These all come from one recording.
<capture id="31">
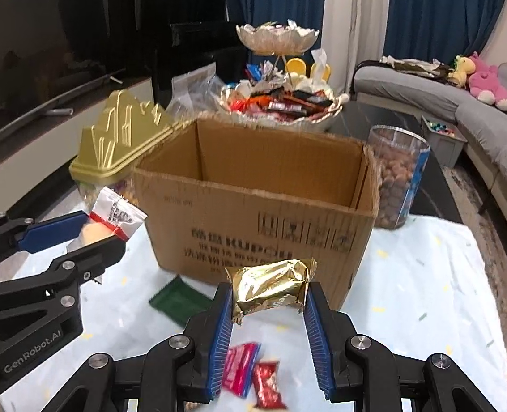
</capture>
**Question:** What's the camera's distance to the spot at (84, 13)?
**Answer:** approx. 113.0 centimetres

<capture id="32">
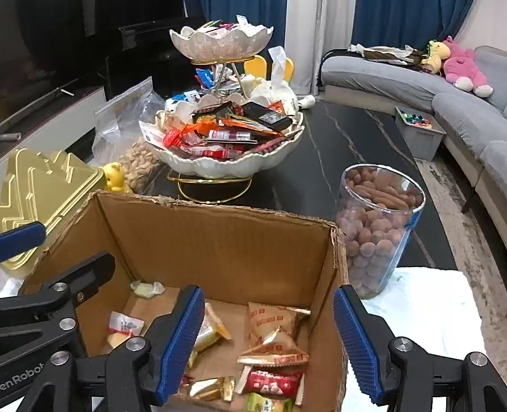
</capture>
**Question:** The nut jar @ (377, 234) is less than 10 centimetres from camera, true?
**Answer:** no

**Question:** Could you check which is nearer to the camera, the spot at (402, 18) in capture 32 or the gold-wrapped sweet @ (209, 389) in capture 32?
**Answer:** the gold-wrapped sweet @ (209, 389) in capture 32

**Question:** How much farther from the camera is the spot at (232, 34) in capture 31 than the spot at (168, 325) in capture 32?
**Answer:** 207.9 centimetres

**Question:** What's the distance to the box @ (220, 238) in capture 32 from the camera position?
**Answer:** approx. 24.2 centimetres

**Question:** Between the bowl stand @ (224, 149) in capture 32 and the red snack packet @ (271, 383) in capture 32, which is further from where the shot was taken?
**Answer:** the bowl stand

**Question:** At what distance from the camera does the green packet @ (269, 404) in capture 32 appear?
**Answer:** approx. 20.5 centimetres

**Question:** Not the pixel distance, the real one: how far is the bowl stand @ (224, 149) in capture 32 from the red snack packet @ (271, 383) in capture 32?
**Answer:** approx. 32.6 centimetres

